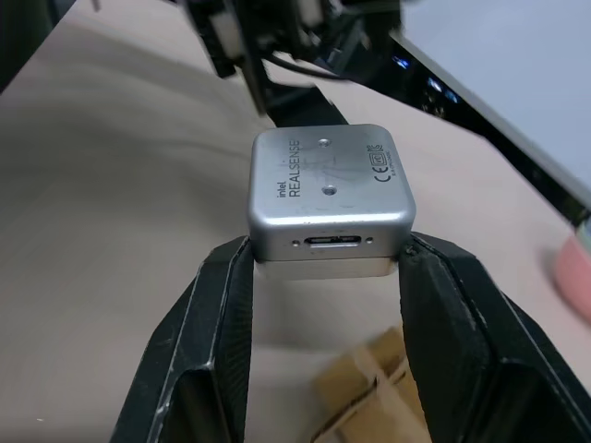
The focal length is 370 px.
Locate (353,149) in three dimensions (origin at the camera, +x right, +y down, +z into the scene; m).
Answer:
(0.018, -0.021, 0.108)

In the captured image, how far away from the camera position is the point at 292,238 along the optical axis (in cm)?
9.4

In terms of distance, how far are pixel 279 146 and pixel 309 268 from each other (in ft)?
0.124

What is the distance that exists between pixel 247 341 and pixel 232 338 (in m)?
0.016

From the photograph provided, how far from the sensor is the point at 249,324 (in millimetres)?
89

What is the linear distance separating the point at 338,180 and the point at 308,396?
12.0cm

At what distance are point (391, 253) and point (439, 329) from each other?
0.032m

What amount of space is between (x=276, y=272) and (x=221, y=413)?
4.5 cm

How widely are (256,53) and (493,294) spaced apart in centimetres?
12.9

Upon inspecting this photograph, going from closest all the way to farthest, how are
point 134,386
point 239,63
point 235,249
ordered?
point 134,386 < point 235,249 < point 239,63

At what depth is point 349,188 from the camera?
9.6 centimetres

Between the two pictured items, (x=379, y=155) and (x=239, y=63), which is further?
(x=239, y=63)

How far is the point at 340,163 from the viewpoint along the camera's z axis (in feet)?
0.339

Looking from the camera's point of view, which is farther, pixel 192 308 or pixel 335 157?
pixel 335 157

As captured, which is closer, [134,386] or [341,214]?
[134,386]

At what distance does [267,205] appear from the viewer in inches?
3.70

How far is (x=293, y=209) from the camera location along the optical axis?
0.093 metres

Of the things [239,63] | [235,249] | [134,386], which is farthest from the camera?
[239,63]

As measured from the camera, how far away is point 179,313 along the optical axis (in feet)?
0.219

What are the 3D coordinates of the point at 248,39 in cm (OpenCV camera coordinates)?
(-1.7, -7.4, 14.6)

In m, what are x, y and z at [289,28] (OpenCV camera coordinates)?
(-0.001, -0.081, 0.152)

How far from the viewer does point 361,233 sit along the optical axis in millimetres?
92

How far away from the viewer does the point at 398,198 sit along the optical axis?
0.306 ft
